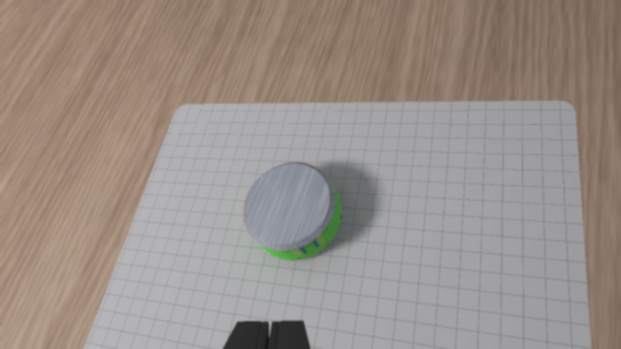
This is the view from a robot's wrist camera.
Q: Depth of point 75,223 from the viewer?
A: 50.6 centimeters
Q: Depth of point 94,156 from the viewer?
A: 54.7 centimeters
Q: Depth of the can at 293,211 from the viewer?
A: 39.6 centimeters
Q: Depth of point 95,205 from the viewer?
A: 51.0 centimeters
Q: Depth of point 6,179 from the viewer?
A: 57.1 centimeters
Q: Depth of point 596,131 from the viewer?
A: 39.2 centimeters
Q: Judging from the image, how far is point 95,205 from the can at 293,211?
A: 25.0 centimeters
